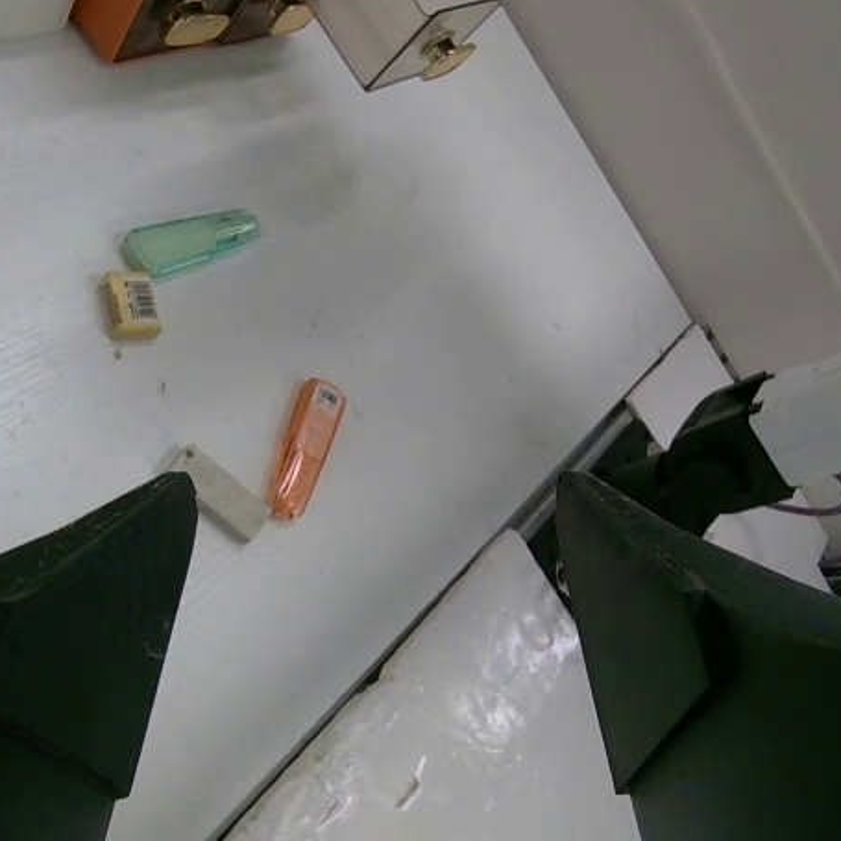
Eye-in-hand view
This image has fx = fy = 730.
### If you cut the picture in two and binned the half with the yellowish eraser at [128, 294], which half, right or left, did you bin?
Left.

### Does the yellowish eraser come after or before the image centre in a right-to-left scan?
After.

